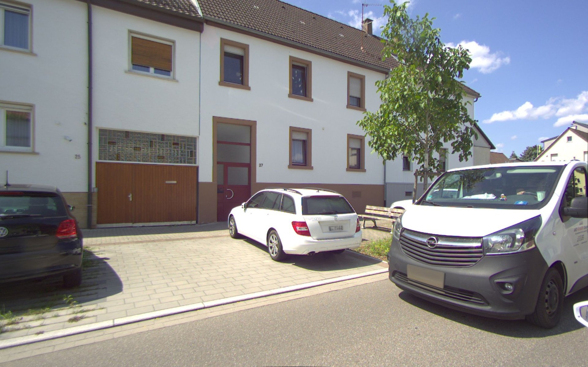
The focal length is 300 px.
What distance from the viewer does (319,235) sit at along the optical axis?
571 centimetres

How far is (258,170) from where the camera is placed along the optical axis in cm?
1273

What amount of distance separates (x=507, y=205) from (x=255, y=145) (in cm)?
992

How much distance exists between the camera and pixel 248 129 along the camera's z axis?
12.6 meters

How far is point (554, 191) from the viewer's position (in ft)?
14.9

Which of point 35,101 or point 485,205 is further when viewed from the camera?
point 35,101

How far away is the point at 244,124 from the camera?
504 inches

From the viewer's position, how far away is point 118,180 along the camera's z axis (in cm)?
1017

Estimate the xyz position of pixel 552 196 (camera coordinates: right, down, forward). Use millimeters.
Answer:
(3282, 128, 3860)

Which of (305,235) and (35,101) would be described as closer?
(305,235)

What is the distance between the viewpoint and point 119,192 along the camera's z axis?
1021 cm

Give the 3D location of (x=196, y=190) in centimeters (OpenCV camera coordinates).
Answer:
(-381, 17, 1146)

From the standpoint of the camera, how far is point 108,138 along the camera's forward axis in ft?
32.7

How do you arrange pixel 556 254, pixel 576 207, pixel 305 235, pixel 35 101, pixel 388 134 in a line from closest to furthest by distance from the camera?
pixel 556 254 → pixel 576 207 → pixel 305 235 → pixel 388 134 → pixel 35 101

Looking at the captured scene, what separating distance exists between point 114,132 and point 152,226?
3276mm

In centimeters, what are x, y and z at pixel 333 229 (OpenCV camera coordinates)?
(73, 81, 587)

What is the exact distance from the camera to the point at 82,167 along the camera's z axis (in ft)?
31.5

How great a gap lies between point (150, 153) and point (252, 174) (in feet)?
12.8

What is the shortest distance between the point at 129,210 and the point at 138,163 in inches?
62.3

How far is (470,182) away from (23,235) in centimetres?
702

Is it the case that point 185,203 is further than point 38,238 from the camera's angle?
Yes

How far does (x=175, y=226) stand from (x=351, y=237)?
670cm

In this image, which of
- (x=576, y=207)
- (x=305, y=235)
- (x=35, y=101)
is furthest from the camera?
(x=35, y=101)
